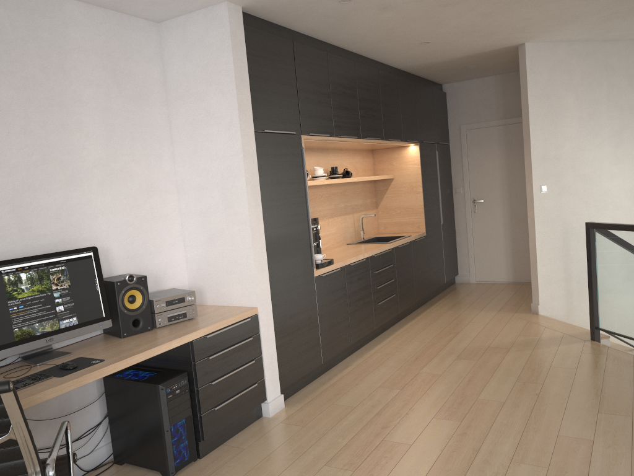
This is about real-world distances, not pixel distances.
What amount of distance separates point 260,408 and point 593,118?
14.5 feet

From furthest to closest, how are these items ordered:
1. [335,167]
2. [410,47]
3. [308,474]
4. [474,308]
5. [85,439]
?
[474,308] → [335,167] → [410,47] → [85,439] → [308,474]

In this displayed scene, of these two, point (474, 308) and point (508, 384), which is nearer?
point (508, 384)

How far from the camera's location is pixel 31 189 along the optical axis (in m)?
2.92

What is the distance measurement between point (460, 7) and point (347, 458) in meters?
3.19

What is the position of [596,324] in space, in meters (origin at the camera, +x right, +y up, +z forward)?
(2.34, -0.72, 4.60)

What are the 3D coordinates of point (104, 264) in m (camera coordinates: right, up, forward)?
(-1.28, -0.16, 3.30)

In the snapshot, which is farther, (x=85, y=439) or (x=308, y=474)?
(x=85, y=439)

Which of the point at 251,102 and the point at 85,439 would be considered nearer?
the point at 85,439

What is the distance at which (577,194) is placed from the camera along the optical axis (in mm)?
5612

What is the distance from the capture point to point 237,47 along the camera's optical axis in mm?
3508

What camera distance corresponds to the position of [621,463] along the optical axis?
2722 mm

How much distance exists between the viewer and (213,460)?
3148 millimetres

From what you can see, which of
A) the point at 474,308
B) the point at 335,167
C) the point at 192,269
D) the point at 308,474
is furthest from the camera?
the point at 474,308

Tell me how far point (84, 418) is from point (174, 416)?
1.91 ft

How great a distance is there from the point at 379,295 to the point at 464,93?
3432 mm

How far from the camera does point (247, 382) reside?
3498mm

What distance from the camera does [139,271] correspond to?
11.6 feet

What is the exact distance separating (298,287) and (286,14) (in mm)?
1932

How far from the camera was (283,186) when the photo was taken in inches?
154

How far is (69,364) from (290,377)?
1699 mm

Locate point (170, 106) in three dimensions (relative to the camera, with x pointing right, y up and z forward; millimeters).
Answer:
(-1007, 905, 3777)

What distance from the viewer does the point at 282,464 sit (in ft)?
9.93
